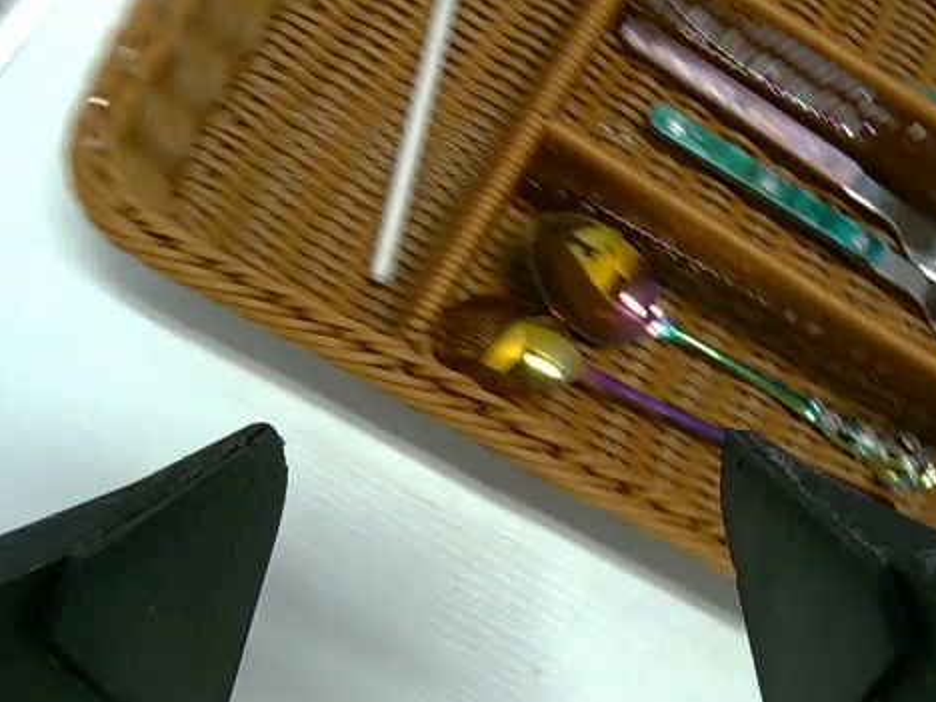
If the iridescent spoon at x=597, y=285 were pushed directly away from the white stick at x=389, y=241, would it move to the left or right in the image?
right
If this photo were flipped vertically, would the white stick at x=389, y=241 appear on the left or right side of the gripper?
left
